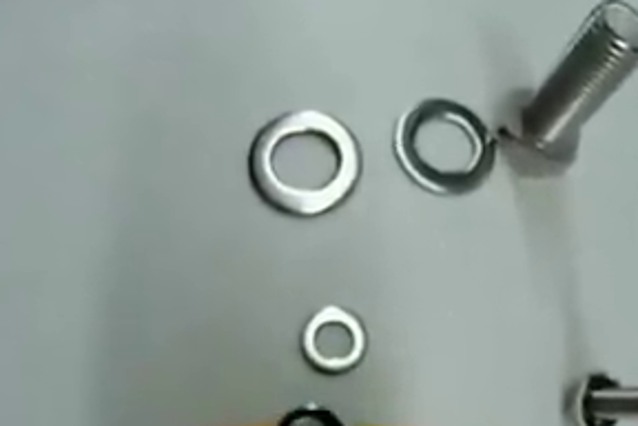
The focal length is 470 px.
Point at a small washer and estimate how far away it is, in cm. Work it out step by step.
Location: (333, 316)
Opposite edges: (310, 364), (357, 317)
Size in the image = √((357 − 310)² + (364 − 317)²) = 66 px
Physical size ≈ 1.9 cm
Distance = focal length × physical size / size in the image = 470 × 1.9 / 66 = 13.5 cm
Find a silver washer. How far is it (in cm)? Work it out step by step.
Location: (289, 198)
Opposite edges: (251, 164), (359, 164)
Size in the image = 359 − 251 = 108 px
Physical size ≈ 3.5 cm
Distance = focal length × physical size / size in the image = 470 × 3.5 / 108 = 15.2 cm
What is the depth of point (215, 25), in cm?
17.0
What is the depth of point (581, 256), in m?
0.137
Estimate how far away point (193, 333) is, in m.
0.133
